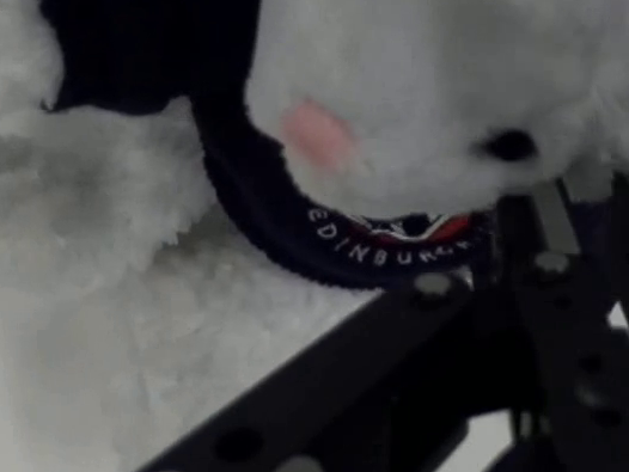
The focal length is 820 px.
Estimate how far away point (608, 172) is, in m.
0.160
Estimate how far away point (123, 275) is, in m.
0.305
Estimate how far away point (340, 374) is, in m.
0.101
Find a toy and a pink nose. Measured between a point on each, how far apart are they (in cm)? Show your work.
Toy: at (324, 5), depth ~ 14.2 cm
Pink nose: at (319, 139), depth ~ 14.7 cm
Offset in the image plane ~ 2.3 cm
Depth offset = 14.7 - 14.2 = 0.5 cm
Straight-line distance = sqrt(offset in the image plane**2 + depth offset**2) = sqrt(2.3**2 + 0.5**2) = 2.4 cm
